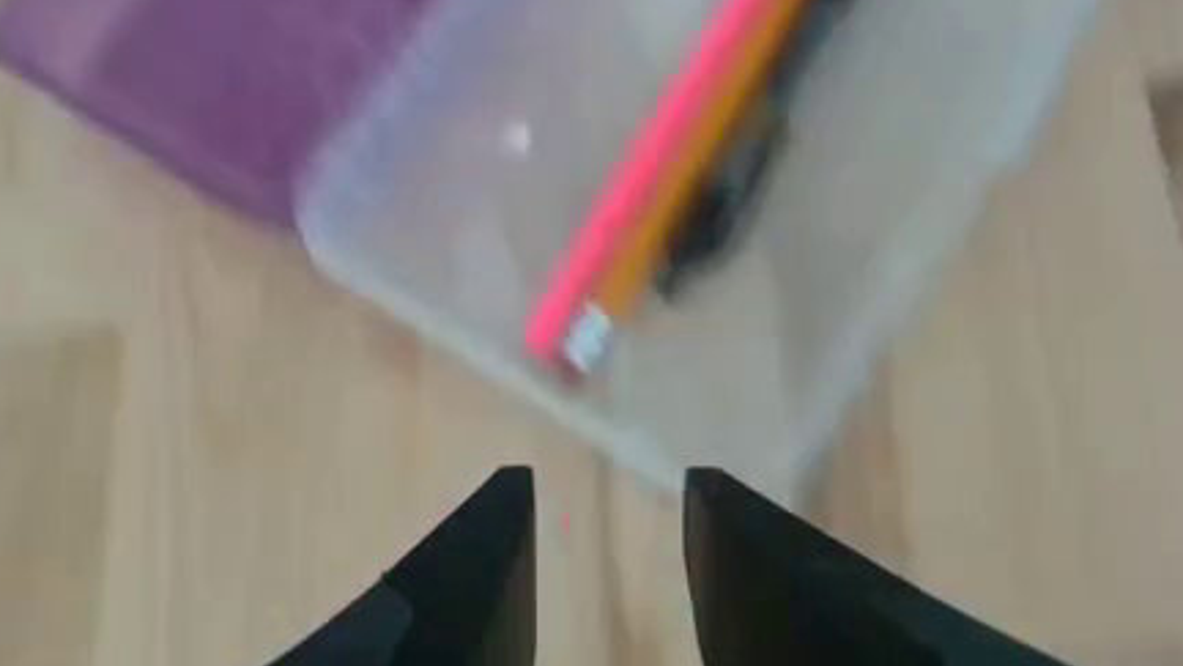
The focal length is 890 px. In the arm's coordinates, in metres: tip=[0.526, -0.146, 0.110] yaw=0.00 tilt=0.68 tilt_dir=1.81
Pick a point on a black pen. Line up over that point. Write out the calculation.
Black pen: at (770, 116)
Where the gripper would land: (664, 571)
Gap right in the picture ≈ 0.032 m
Gap up in the picture ≈ 0.109 m
Picture right, in the arm's axes = (cos(yaw), sin(yaw)) = (cos(0.00), sin(0.00)) = (1.000, 0.000)
Picture up, in the arm's axes = (-sin(yaw), cos(yaw)) = (0.000, 1.000)
Move = gap right * picture right + gap up * picture up = 0.032 * (1.000, 0.000) + 0.109 * (0.000, 1.000) = (0.032, 0.109) m
Target = tip + move = (0.526, -0.146) + (0.032, 0.109) = (0.558, -0.037) m
Length of the move = sqrt(0.032^2 + 0.109^2) = 0.114 m
Lined up to begin with (within 0.02 m)? 0.114 >= 0.02, so no
